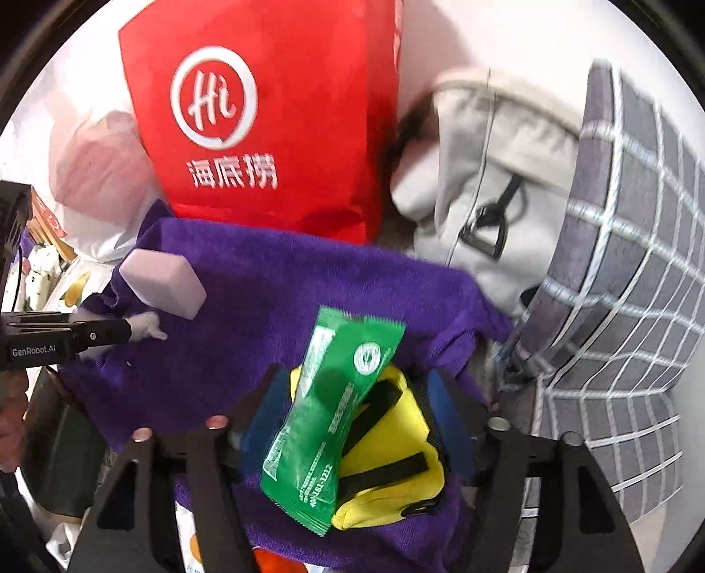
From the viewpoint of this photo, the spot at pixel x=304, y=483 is 11.7 centimetres away.
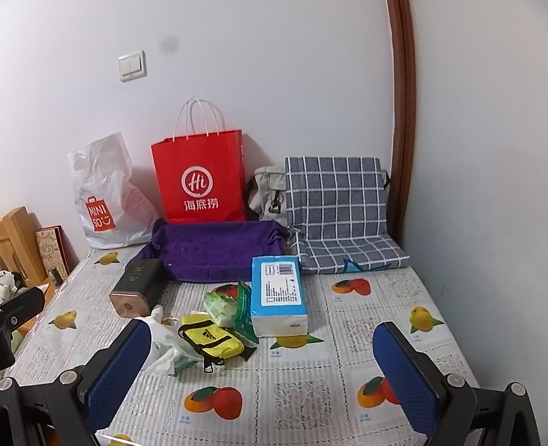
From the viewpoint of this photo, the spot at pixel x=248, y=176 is 78.6 centimetres away.
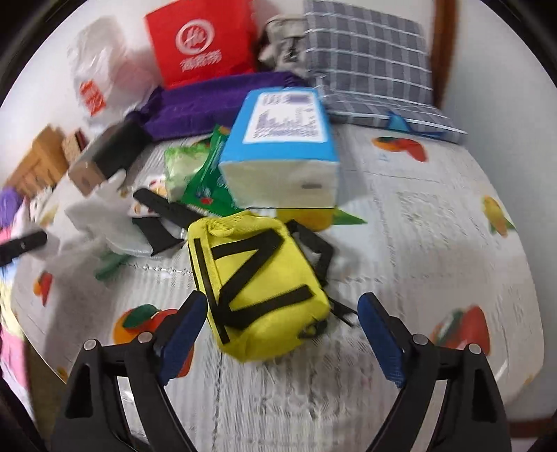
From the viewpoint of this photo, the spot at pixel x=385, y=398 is 9.9 centimetres away.
